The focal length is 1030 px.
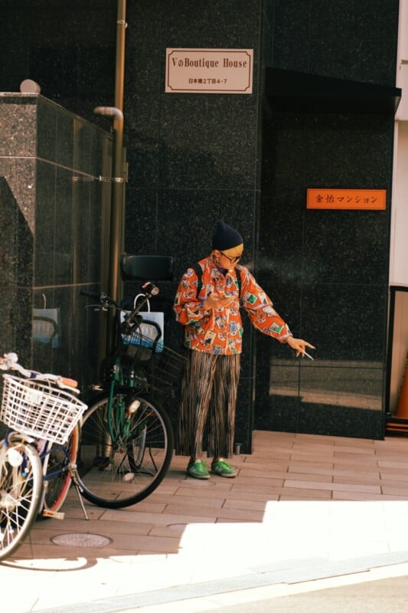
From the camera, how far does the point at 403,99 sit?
1020cm

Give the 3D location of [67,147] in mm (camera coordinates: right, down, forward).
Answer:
(-888, -1036, 6703)

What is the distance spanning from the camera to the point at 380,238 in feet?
31.6

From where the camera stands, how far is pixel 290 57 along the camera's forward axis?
971 cm

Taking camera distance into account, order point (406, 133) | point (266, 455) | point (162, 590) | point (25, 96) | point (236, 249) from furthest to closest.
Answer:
point (406, 133) > point (266, 455) > point (236, 249) > point (25, 96) > point (162, 590)

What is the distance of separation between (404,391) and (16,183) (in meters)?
5.54

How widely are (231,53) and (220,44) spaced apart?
0.11 m

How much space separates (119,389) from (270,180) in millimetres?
3655

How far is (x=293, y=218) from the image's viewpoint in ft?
32.0

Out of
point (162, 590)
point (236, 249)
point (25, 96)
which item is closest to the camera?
point (162, 590)

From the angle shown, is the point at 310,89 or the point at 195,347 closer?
the point at 195,347

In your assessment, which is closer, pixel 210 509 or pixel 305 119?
pixel 210 509

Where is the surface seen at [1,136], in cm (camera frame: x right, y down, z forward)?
(-117, -98, 597)

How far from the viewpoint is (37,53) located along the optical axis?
8.59 meters

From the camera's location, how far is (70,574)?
520 cm

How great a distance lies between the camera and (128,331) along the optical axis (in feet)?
22.7

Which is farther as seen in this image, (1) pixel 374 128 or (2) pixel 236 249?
(1) pixel 374 128

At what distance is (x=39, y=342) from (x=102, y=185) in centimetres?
204

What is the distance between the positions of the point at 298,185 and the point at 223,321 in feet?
8.82

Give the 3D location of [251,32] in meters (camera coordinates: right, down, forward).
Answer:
(0.39, -2.22, 8.35)

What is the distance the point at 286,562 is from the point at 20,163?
272 centimetres

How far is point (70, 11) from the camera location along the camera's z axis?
849cm

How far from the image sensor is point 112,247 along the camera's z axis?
7863mm
